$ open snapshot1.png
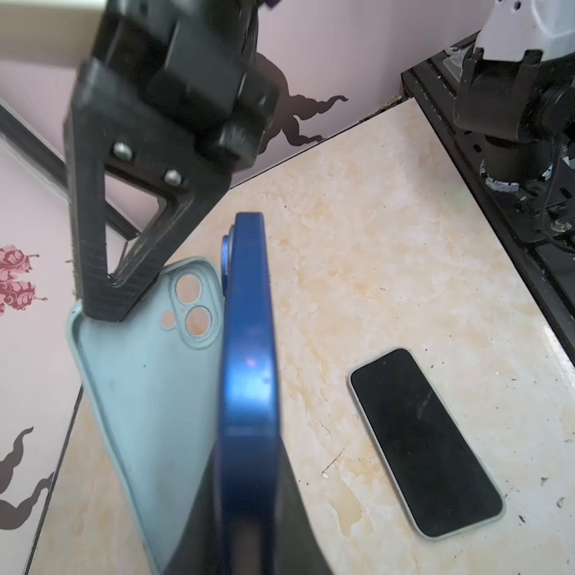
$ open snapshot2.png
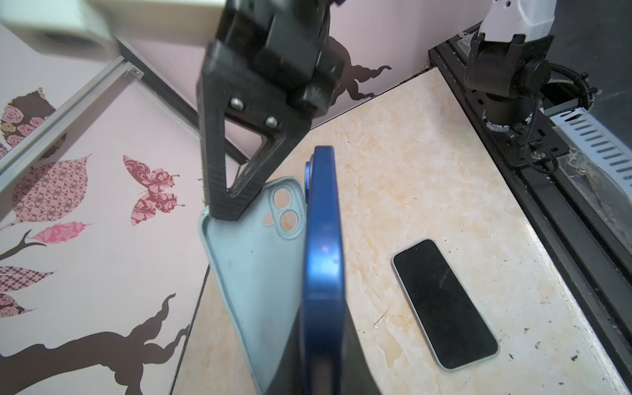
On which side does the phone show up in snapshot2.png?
right
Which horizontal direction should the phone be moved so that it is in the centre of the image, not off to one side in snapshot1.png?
left
